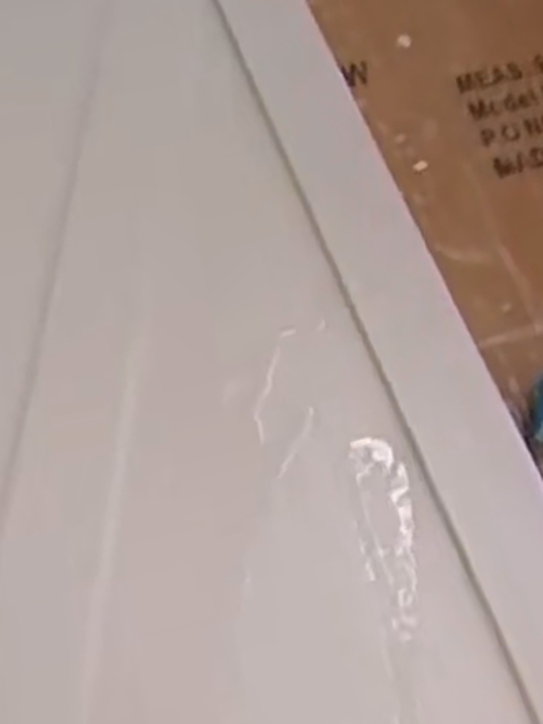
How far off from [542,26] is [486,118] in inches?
2.30

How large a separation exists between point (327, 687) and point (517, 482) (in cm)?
10.2

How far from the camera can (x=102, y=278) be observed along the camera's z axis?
499 millimetres

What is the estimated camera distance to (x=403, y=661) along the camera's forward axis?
1.391 ft

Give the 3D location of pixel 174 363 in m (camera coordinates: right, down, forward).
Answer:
(-0.041, 0.000, 0.472)

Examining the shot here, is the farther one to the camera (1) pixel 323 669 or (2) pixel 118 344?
(2) pixel 118 344

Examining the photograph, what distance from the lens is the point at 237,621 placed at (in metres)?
0.434

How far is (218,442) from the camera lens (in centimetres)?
45.5

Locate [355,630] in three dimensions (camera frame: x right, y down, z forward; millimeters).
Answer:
(30, 96, 429)

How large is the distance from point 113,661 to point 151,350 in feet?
0.401

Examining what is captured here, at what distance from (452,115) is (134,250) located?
0.525ft

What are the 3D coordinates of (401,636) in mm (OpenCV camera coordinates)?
(46, 97, 427)

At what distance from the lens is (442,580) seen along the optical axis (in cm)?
43.2

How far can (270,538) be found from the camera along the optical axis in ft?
1.447

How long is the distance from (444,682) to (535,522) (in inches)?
2.61

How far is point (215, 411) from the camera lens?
18.13 inches

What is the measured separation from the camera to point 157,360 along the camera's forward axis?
0.475m

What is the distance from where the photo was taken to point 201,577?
438mm

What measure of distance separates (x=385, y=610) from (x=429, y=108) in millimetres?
223
